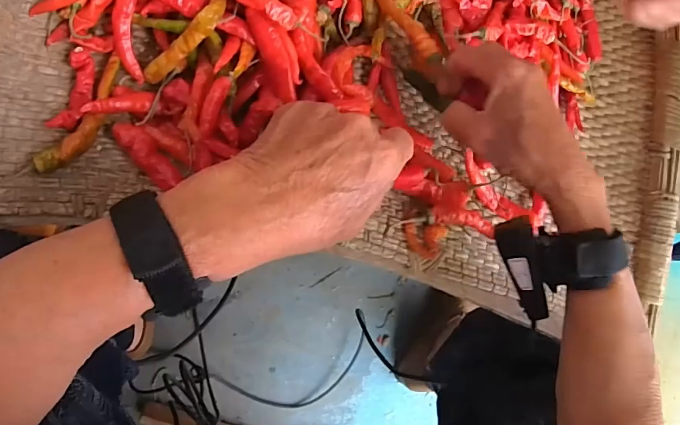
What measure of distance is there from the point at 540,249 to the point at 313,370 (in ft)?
1.567

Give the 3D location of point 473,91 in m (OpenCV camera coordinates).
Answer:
(0.100, -0.092, 0.345)

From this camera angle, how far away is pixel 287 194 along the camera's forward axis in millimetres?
226

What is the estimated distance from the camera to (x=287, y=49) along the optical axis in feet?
1.015

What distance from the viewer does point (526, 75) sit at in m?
0.290

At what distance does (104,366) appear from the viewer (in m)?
0.274

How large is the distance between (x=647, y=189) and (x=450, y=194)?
9.12 inches

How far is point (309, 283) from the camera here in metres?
0.696

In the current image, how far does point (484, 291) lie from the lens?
1.229 ft

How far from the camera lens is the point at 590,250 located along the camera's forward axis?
0.259m

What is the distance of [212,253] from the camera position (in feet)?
0.658

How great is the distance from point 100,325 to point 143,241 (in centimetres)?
4.0

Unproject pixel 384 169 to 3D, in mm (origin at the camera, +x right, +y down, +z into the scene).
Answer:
(24, -23, 258)

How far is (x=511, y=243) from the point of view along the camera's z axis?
0.313 meters

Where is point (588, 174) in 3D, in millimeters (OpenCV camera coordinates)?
(159, -29, 280)
